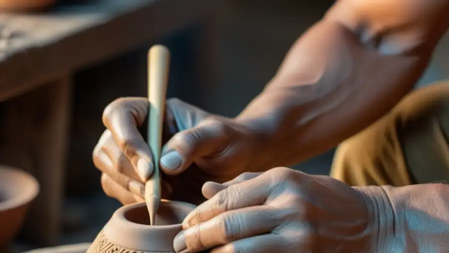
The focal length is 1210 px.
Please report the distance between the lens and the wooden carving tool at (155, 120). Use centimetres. 105.6 centimetres
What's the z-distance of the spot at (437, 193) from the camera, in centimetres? 101.2 centimetres
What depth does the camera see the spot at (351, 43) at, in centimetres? 127.9 centimetres
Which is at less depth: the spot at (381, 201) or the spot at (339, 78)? the spot at (381, 201)
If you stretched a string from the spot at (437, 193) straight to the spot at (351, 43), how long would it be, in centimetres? 31.4 centimetres
